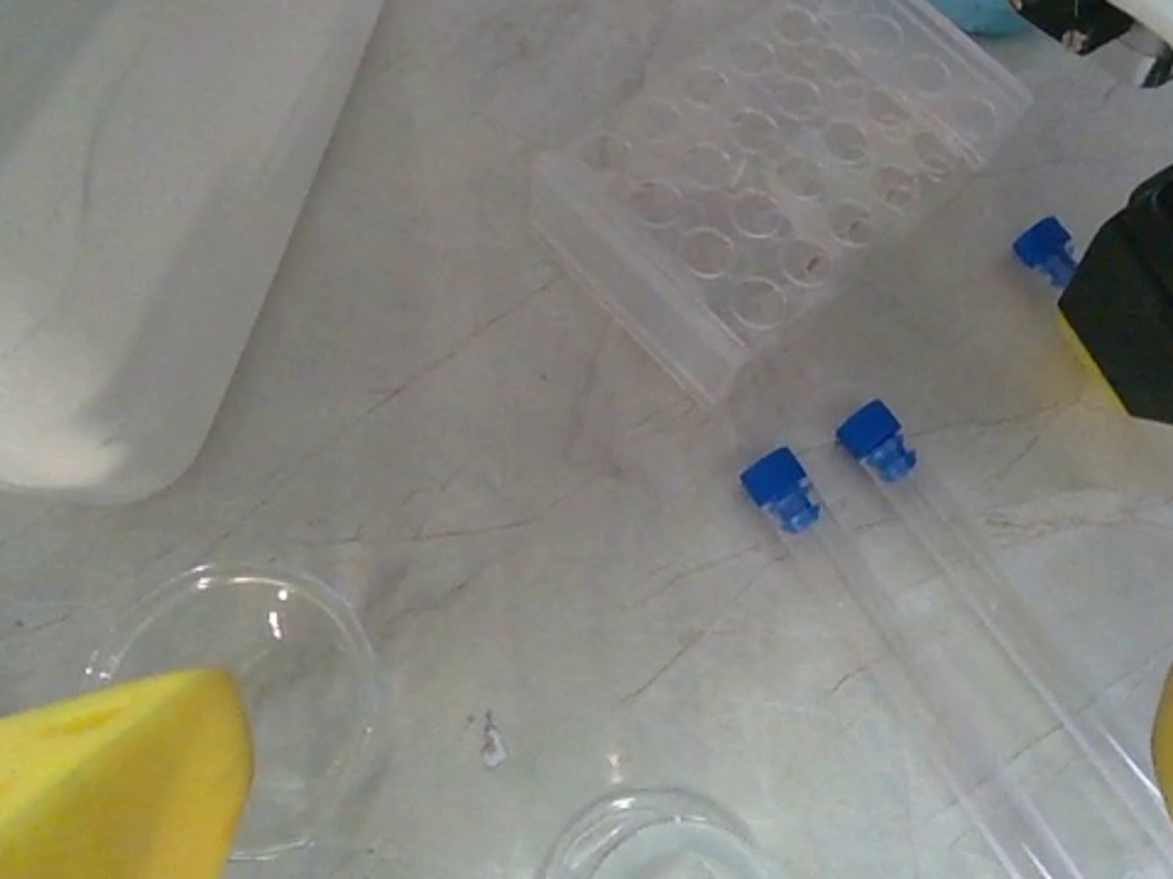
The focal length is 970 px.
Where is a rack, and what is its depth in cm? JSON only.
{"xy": [779, 165], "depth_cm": 26.5}
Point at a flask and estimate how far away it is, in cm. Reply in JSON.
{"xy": [314, 721], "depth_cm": 21.9}
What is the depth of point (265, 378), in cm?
24.9
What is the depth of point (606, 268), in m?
0.255
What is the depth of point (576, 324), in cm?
27.0
